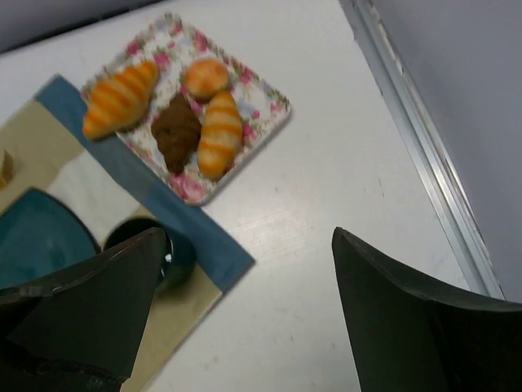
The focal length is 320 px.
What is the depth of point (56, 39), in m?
0.571
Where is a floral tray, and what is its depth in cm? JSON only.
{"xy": [273, 110], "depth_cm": 48.1}
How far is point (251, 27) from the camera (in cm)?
52.8
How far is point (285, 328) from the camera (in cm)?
40.3
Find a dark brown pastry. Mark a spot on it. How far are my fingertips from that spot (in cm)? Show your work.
Where the fingertips would meet: at (247, 236), depth ≈ 14.9 cm
Dark brown pastry: at (175, 131), depth ≈ 44.2 cm
Ahead = object depth − fingertip depth = 44.2 − 14.9 = 29.3 cm
Right of the fingertips ≈ -11.2 cm
Down from the fingertips ≈ -11.2 cm
Distance = √(ahead² + right² + down²) = √(29.3² + (-11.2)² + (-11.2)²) = 33.3 cm
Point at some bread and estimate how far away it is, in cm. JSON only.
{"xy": [121, 98], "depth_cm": 46.0}
